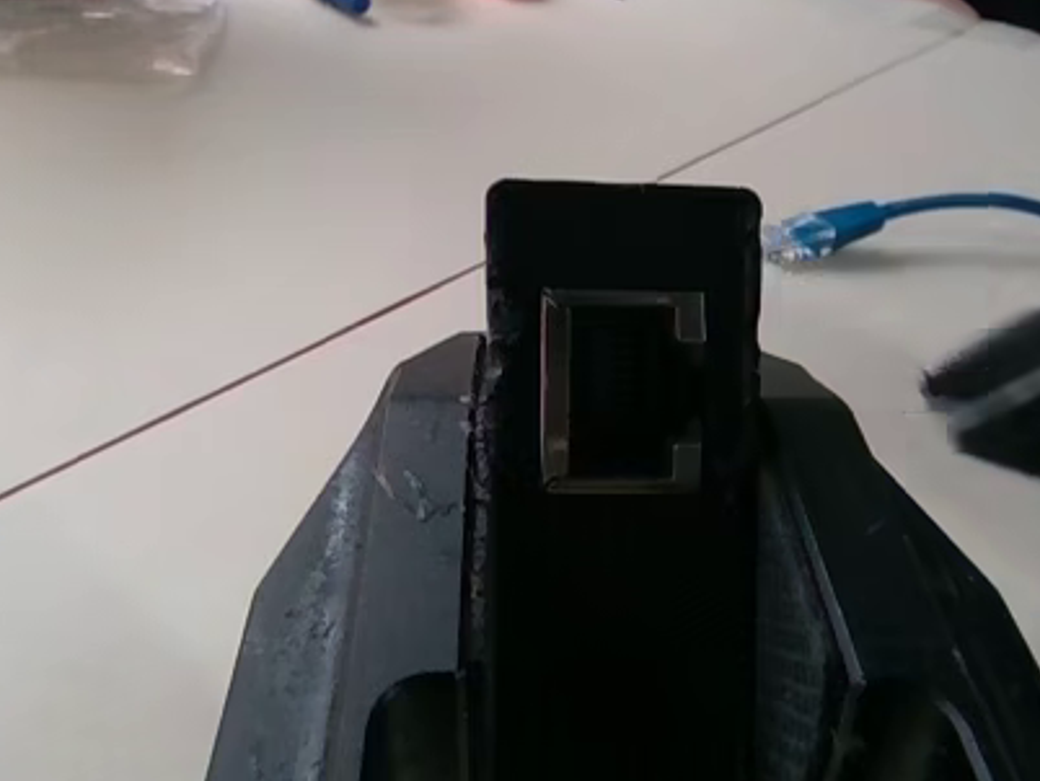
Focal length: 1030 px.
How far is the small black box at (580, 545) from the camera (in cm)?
7.4
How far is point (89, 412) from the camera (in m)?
0.202
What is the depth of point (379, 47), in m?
0.396
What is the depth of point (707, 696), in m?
0.070
